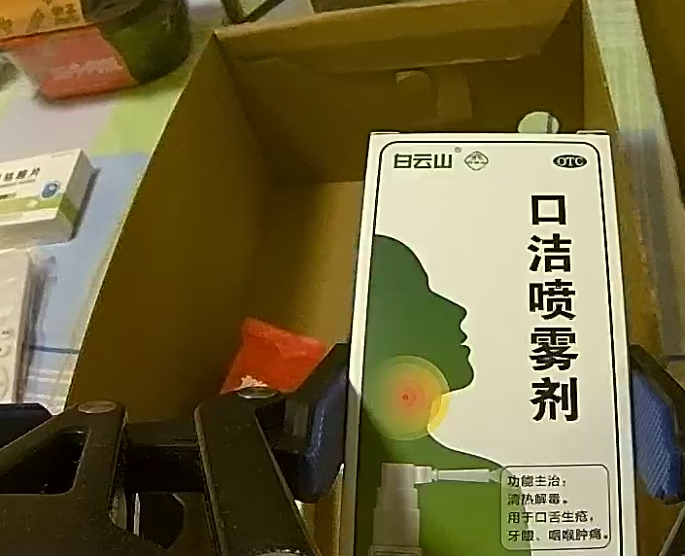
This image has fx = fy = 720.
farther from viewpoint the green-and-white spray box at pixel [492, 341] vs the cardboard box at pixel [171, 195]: the cardboard box
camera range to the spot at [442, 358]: 5.0 in
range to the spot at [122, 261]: 12.1 in
